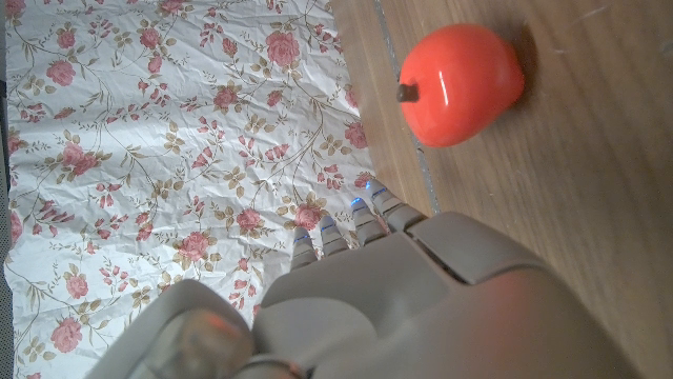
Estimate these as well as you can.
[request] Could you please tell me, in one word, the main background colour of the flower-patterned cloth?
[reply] White
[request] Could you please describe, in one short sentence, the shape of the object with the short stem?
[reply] It is roundish, like an apple.
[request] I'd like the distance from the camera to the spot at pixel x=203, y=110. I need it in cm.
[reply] 55.2
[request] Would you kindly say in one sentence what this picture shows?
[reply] A grey robotic hand reaches over a wooden surface with a shiny red toy-like apple on it, beside a white cloth printed with pink flowers.
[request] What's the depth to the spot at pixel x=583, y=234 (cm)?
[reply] 11.0
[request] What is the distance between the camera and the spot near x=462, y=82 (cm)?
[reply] 10.6
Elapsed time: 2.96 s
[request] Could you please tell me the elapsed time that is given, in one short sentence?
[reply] The elapsed time is 2.96 s.
